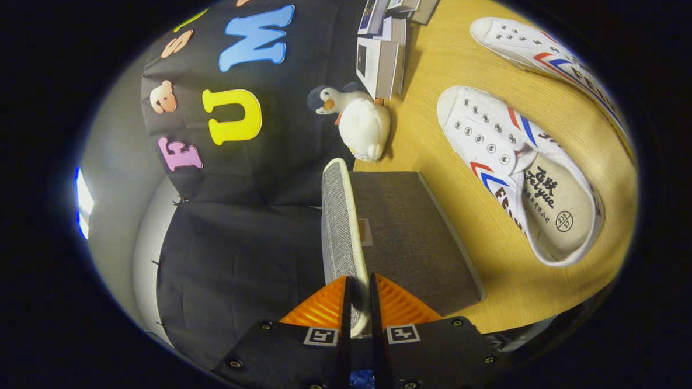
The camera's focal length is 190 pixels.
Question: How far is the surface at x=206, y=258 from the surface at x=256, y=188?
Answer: 555 mm.

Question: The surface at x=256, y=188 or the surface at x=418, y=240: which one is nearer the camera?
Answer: The surface at x=418, y=240.

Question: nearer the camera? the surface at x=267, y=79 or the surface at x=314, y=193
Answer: The surface at x=267, y=79.

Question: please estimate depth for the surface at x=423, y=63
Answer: 268 mm.

